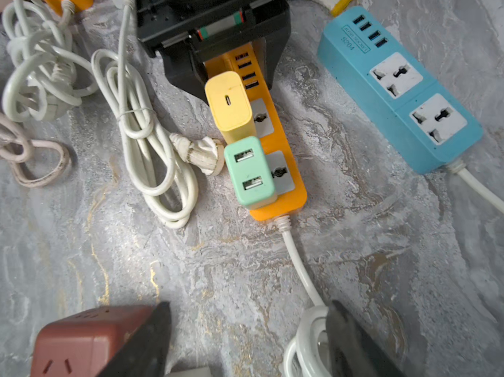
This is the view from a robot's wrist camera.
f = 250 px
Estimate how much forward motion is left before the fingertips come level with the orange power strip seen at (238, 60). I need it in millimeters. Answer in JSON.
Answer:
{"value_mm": 180}
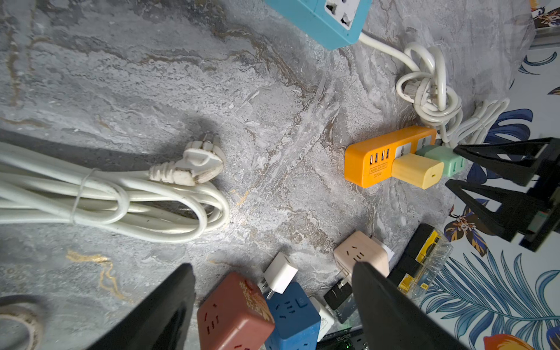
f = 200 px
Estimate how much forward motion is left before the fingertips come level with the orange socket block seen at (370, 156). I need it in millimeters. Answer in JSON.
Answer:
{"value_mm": 157}
